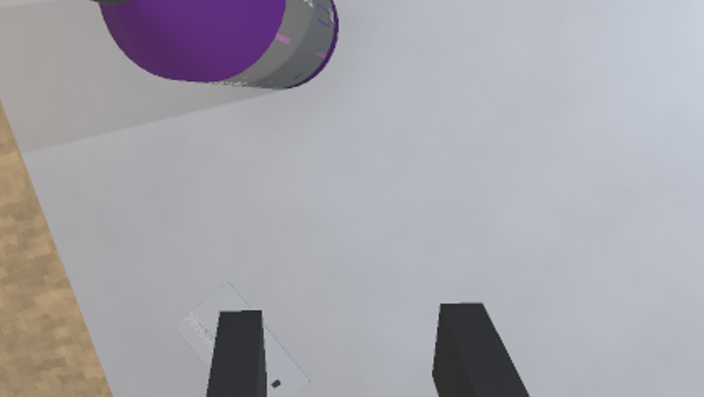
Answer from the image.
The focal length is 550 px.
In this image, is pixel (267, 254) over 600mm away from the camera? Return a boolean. False
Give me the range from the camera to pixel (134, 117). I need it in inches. 13.8in
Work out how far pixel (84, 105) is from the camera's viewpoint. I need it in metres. 0.355m
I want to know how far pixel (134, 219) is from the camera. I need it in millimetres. 363mm
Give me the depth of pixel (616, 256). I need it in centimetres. 32.3cm
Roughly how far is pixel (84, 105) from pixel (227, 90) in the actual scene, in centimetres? 10.3cm
